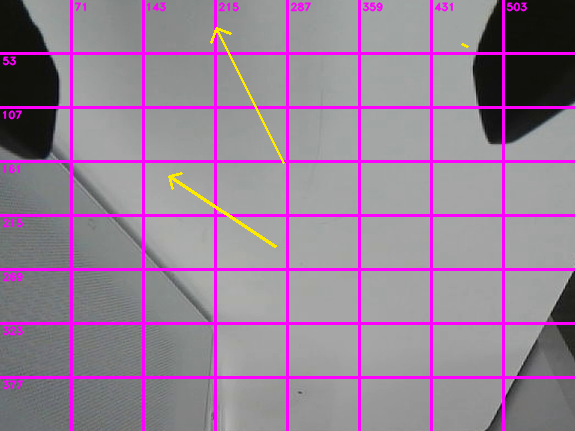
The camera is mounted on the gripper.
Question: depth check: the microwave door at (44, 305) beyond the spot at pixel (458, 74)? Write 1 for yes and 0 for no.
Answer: 0

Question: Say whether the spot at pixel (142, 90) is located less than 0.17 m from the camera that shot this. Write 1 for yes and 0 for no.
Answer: 0

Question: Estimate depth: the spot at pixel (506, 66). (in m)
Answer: 0.111 m.

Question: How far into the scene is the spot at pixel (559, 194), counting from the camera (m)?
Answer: 0.461 m.

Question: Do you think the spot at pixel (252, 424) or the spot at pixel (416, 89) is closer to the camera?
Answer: The spot at pixel (416, 89).

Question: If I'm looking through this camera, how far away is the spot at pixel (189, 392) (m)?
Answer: 0.450 m.

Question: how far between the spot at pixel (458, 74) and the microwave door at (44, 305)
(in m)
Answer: 0.317 m.

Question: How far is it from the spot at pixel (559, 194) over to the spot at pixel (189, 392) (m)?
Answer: 0.348 m.

